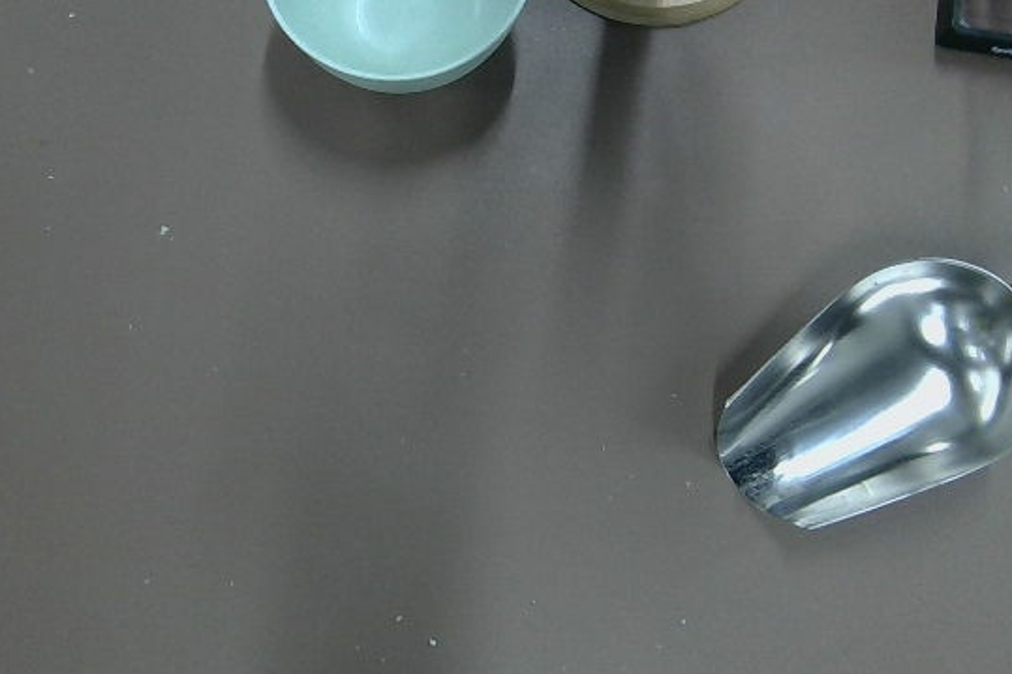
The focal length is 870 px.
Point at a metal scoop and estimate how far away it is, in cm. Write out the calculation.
Pixel: (889, 393)
Opposite edges: (860, 281), (937, 485)
Apparent size = √((937 − 860)² + (485 − 281)²) = 218 px
Physical size ≈ 9.7 cm
Distance from the camera = focal length × physical size ÷ apparent size = 870 × 9.7 ÷ 218 = 38.7 cm
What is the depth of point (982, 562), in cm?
41.0
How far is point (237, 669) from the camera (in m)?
0.409
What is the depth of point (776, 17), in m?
0.472
